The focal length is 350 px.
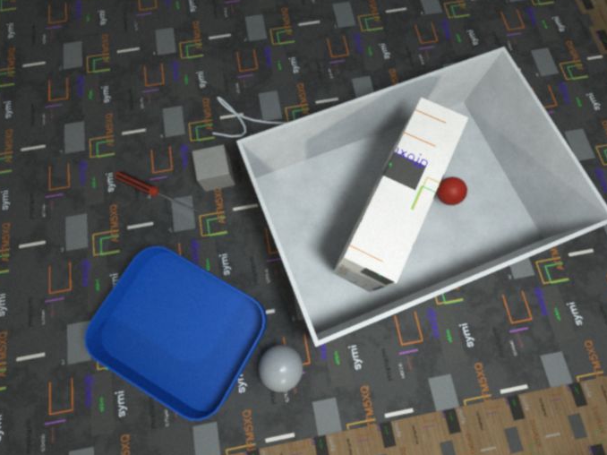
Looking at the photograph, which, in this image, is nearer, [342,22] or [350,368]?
[350,368]

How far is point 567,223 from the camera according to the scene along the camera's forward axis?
0.469m

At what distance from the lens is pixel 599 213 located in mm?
419

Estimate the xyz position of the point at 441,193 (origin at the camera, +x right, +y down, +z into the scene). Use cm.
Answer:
(20.1, -5.0, 50.6)

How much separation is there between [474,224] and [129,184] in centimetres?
52.9

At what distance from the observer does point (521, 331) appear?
49.1 centimetres

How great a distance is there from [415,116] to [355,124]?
110 mm

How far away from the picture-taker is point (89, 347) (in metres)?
0.448

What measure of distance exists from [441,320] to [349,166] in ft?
0.871

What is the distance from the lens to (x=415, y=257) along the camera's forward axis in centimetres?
51.3

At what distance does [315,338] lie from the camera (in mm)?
372

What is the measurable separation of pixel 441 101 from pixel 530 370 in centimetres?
40.9

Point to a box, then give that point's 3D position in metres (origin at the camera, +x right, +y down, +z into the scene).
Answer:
(401, 198), at (0.108, -0.032, 0.383)

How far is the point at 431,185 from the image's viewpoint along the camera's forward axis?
38.7 cm

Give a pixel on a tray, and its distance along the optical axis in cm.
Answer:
(176,332), 48.4 cm

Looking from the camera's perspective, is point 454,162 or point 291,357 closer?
point 291,357

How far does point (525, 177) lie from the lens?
510 millimetres

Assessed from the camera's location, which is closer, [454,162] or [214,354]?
[214,354]

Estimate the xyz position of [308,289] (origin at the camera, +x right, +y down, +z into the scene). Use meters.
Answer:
(0.007, 0.090, 0.500)

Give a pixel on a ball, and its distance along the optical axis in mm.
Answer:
(451, 191), 496 mm
